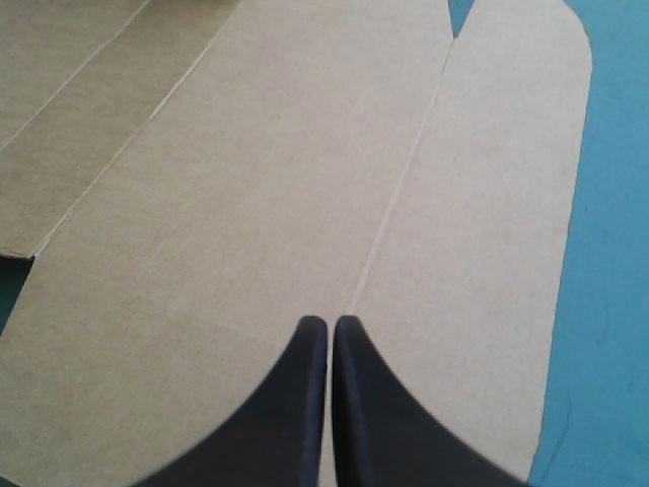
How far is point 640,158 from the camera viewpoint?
31.8 centimetres

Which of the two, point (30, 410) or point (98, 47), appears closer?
point (30, 410)

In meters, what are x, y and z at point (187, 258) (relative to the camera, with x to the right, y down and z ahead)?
(-0.080, 0.023, 0.296)

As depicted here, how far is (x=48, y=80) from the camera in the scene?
1.306 ft

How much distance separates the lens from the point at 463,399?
0.790ft

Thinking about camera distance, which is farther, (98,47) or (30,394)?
(98,47)

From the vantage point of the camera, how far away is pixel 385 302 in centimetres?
27.2

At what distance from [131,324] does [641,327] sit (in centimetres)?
26.6

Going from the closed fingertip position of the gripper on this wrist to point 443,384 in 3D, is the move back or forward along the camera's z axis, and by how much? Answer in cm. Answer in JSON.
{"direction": "forward", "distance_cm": 12.3}

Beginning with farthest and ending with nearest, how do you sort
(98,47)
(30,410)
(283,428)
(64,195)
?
(98,47), (64,195), (30,410), (283,428)

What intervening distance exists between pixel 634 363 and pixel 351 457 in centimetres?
23.4

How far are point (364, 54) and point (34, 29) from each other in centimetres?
28.8

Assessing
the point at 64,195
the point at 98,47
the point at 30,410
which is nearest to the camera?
the point at 30,410

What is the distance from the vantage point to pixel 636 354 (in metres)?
0.249

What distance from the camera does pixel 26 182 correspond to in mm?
337

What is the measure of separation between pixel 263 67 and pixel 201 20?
0.087m

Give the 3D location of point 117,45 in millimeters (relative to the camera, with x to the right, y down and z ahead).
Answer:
(-170, -145, 418)

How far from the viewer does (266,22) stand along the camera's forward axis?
0.424 m

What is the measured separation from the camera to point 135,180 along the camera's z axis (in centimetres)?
33.3

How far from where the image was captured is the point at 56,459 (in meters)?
0.235

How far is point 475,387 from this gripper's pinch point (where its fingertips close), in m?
0.149

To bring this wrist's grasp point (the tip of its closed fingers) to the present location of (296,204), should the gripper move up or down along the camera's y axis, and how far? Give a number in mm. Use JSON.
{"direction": "up", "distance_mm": 42}

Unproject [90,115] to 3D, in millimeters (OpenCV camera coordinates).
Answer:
(-171, -77, 372)

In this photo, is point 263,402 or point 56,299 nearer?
point 263,402

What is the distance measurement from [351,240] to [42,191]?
20.7 cm

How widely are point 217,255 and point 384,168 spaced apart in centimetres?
12.0

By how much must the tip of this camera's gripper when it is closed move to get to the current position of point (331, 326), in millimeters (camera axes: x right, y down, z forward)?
(3, 21, 130)
